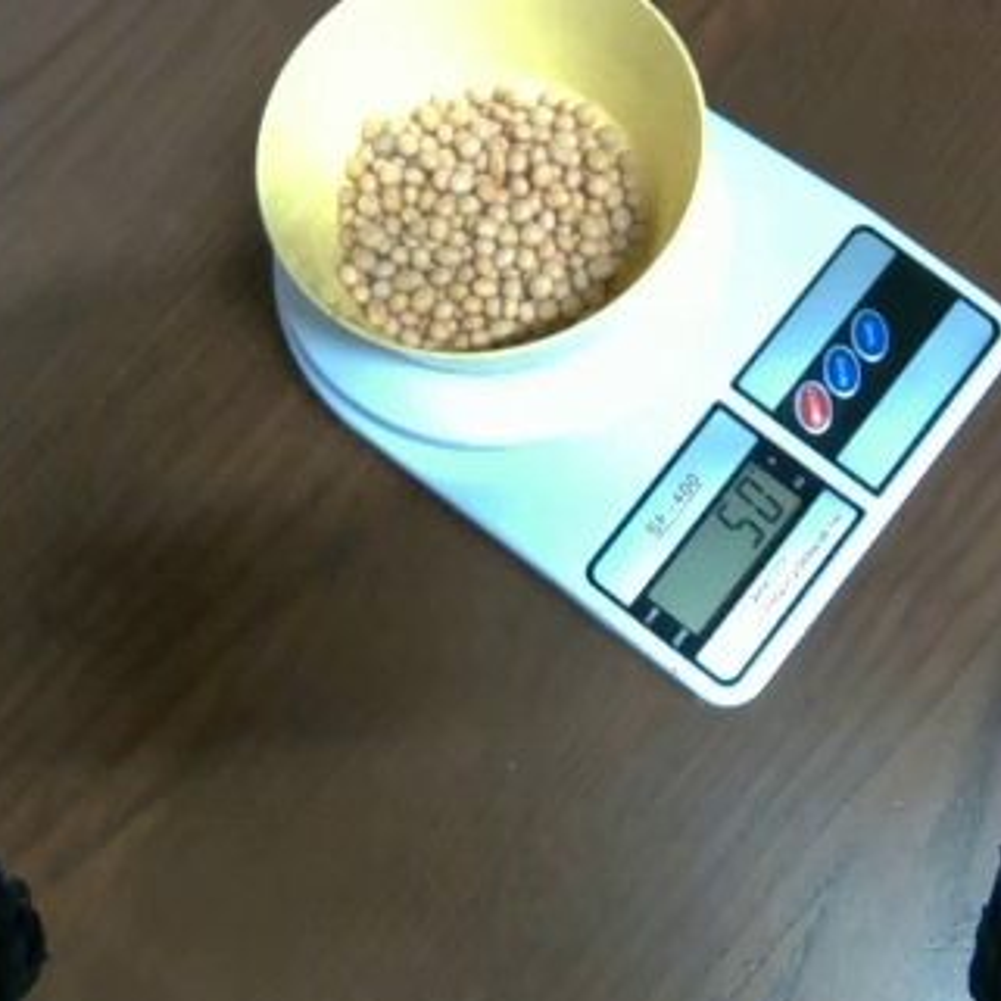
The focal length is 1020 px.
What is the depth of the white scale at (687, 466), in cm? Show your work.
Physical size ≈ 15.1 cm
Edge pixels: (484, 526), (769, 147)
Apparent size = √((769 - 484)² + (526 - 147)²) = 474 px
Distance = focal length × physical size / apparent size = 1020 × 15.1 / 474 = 32.5 cm
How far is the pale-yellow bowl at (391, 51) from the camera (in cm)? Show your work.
Physical size ≈ 11.7 cm
Edge pixels: (260, 185), (696, 185)
Apparent size = 696 - 260 = 436 px
Distance = focal length × physical size / apparent size = 1020 × 11.7 / 436 = 27.4 cm
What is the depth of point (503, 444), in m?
0.301
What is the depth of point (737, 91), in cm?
35.0
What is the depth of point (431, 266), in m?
0.293
